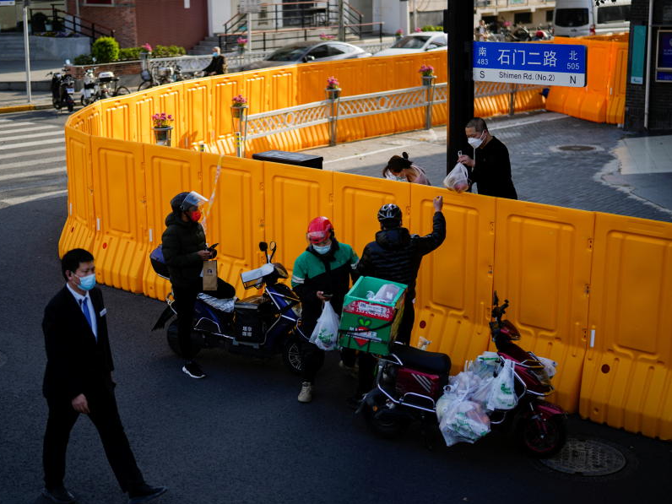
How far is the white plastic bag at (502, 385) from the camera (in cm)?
748.8
